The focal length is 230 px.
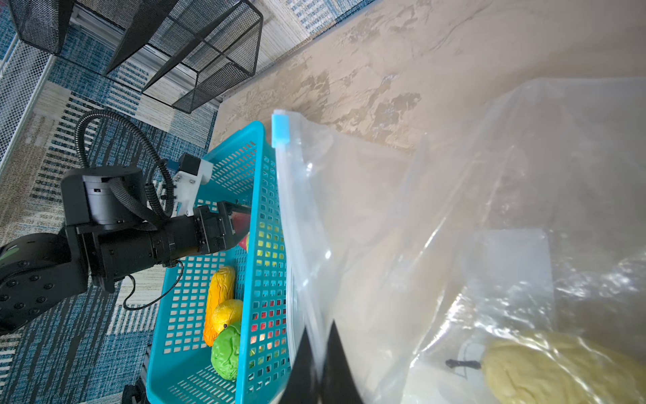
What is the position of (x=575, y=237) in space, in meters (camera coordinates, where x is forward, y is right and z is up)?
(0.169, 0.191, -0.027)

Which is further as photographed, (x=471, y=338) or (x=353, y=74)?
(x=353, y=74)

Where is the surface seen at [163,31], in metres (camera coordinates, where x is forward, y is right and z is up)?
(0.537, -0.369, 0.370)

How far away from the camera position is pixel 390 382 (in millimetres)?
217

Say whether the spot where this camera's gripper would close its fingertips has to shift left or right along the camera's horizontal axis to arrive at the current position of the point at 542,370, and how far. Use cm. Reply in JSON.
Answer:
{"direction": "right", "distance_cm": 14.5}

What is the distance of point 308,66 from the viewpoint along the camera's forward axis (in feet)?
1.481

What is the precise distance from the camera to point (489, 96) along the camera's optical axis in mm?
229

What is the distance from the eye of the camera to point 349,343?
9.81 inches

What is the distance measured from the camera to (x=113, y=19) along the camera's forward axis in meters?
0.529

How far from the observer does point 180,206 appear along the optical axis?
330mm

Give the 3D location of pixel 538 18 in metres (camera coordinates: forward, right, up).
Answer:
(0.218, 0.209, 0.162)

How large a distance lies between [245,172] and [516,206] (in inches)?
14.71

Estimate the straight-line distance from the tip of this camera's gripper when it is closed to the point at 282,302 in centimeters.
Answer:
20.2

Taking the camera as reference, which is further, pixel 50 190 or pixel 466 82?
pixel 50 190

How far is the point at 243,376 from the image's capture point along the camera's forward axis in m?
0.206

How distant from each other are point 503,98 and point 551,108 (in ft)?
0.123

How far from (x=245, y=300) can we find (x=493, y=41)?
359mm

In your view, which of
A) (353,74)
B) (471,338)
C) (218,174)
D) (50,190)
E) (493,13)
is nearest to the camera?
(471,338)

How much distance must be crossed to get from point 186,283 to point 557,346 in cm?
47.5

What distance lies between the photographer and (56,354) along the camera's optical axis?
51.5 cm

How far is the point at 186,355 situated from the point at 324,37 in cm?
58.6

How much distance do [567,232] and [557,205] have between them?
0.066ft

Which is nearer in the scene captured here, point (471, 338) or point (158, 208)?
point (471, 338)

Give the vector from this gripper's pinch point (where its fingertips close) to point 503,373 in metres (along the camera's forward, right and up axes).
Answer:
(0.061, 0.127, -0.061)

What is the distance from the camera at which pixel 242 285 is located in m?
0.416

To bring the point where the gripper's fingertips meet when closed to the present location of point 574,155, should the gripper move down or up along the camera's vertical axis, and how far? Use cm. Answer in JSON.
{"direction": "up", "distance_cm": 8.3}

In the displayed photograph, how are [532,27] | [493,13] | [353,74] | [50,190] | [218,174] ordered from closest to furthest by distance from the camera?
[532,27]
[493,13]
[353,74]
[218,174]
[50,190]
